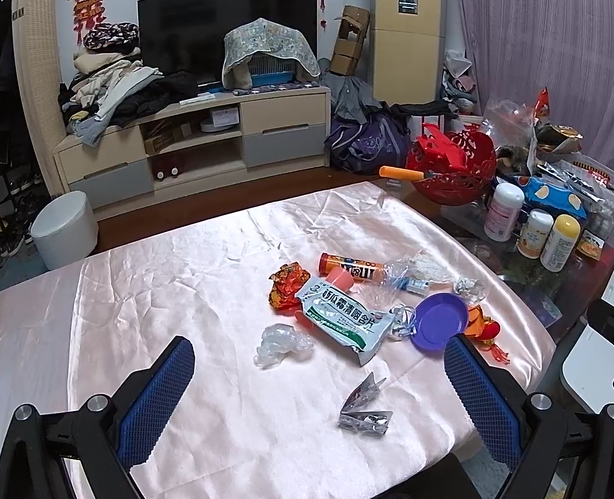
how far away is the point at (149, 108) from the camera in this shot
about 1.210 meters

Can you tell how far the point at (399, 280) is from the camera?
about 0.411 meters

The point at (341, 470) is how far from the camera?
about 0.234 meters

Estimate how far the point at (557, 315) lies from the point at (474, 383) in the physical scene.
about 0.456 meters

Estimate the distance from the camera to the point at (367, 153).
about 1.582 meters

depth from camera for the point at (376, 161)
about 1.593 meters

Camera-to-point at (474, 383) range?
about 0.080 meters

